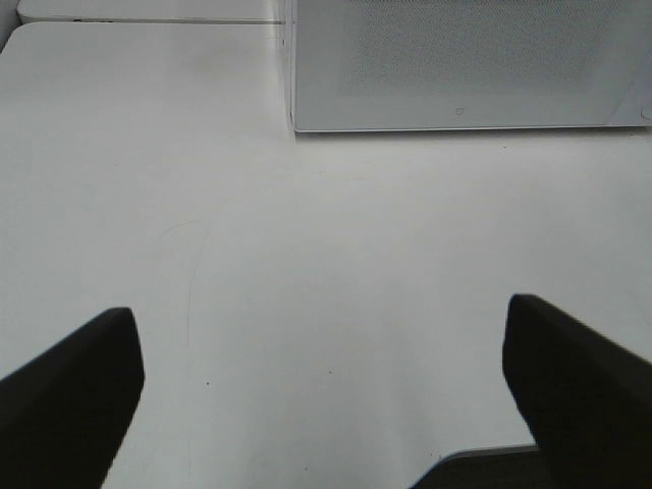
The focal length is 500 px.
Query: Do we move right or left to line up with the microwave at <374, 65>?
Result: Going by the photo, right.
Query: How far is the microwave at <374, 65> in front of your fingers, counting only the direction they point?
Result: Around 408 millimeters to go.
